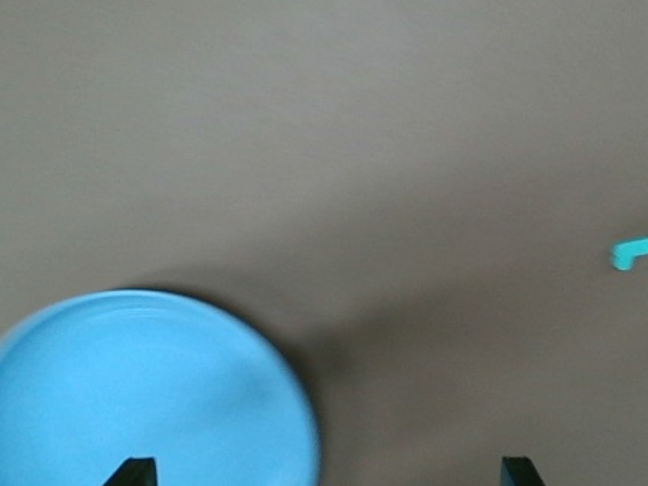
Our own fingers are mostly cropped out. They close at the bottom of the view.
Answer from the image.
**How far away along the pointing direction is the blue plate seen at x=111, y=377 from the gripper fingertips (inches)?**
6.9

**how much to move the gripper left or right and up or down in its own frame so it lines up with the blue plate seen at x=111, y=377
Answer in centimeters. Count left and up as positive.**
(+14.1, -2.8)

